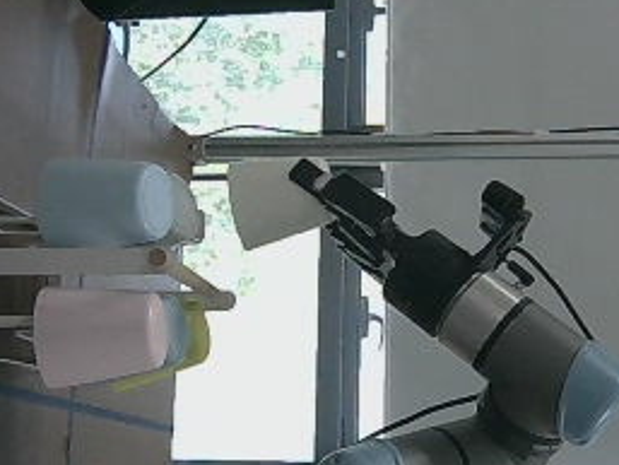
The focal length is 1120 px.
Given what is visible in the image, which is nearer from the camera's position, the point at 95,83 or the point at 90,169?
the point at 90,169

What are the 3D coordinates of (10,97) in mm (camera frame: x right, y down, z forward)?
(-253, -114, 966)

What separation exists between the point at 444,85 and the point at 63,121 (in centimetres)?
179.0

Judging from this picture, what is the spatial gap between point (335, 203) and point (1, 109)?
0.288m

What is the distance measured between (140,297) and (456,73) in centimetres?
206.2

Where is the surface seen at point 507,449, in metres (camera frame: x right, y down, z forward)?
(0.154, 0.169, 0.863)

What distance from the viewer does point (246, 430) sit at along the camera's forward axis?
284.1 centimetres

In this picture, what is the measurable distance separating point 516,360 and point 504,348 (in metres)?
0.014

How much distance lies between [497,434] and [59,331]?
0.343 m

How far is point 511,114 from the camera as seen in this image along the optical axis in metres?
2.735

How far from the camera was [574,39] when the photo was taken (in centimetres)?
274.6

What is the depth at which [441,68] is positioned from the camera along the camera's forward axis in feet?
9.108

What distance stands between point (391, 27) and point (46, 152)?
186.8cm

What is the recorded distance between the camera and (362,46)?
118.37 inches

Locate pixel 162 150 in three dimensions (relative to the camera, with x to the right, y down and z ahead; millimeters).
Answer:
(-186, -103, 1434)

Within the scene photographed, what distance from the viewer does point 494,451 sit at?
0.855 m

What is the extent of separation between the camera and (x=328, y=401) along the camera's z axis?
9.242 ft

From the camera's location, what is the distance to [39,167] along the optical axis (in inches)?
40.39

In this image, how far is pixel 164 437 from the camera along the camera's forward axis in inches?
56.88
